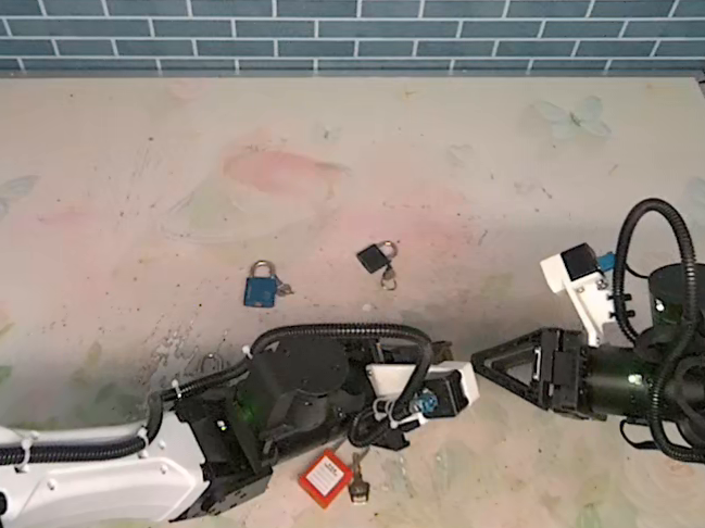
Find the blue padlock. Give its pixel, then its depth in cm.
(260, 288), 98.6 cm
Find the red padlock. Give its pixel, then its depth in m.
(326, 478), 0.838 m
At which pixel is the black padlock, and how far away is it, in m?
(374, 258), 1.019 m
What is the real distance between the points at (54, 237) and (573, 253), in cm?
66.5
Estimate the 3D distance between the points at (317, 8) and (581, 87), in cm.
42.9
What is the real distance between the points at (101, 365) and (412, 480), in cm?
37.6
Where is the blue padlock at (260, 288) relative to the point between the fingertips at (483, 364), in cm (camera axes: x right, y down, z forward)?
-22.3, -2.7, 24.8
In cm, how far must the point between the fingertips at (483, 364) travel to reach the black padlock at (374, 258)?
29.8
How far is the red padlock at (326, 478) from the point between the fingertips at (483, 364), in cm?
22.8
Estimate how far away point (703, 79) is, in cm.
126.6
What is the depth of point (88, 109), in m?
1.21
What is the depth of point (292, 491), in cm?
84.5
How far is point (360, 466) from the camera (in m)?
0.86
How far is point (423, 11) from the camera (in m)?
1.18
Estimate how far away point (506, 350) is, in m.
0.70
